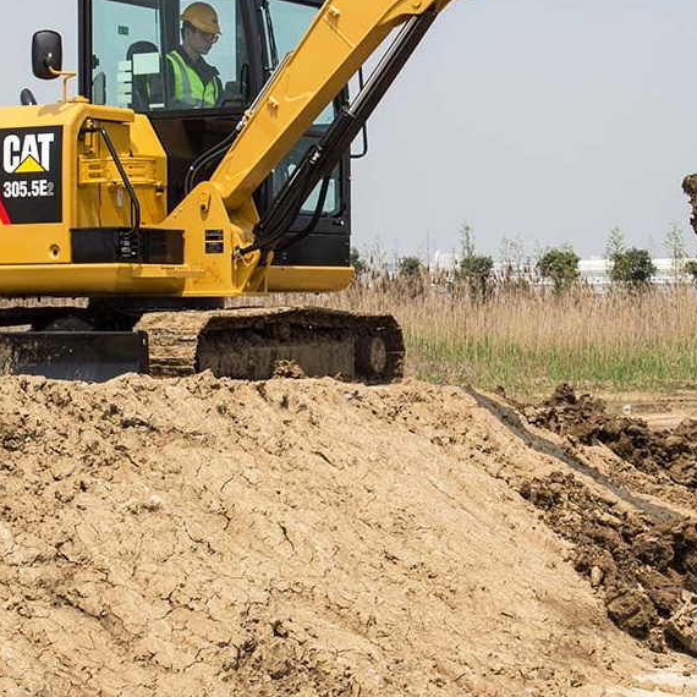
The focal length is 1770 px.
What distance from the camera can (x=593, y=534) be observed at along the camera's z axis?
9896mm

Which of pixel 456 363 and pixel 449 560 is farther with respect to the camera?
pixel 456 363

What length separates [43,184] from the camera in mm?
11381

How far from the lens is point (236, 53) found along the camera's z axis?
1155 centimetres

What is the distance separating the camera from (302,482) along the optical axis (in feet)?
29.7

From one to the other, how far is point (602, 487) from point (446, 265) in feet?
60.6

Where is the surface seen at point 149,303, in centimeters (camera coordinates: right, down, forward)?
(-132, -30, 1177)

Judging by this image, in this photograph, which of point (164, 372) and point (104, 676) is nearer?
point (104, 676)

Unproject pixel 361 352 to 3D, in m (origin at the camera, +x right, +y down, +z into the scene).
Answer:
(0.09, 0.03, 12.63)

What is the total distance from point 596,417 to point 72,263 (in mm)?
4462

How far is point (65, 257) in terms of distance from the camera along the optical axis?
37.3ft

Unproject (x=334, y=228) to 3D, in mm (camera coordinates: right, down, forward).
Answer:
(-100, -856, 12583)

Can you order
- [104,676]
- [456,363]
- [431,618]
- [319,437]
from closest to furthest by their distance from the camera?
[104,676]
[431,618]
[319,437]
[456,363]

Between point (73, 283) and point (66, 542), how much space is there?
408 centimetres

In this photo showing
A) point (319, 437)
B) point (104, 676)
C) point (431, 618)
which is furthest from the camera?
point (319, 437)

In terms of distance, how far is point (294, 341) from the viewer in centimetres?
1190

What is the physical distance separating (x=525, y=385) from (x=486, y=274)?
5.81 meters

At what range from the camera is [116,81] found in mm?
11869

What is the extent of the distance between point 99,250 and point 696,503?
4.30 meters

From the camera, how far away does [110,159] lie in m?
11.4

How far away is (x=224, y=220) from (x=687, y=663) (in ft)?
14.7

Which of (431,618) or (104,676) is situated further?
(431,618)

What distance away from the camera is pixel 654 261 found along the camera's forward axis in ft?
129
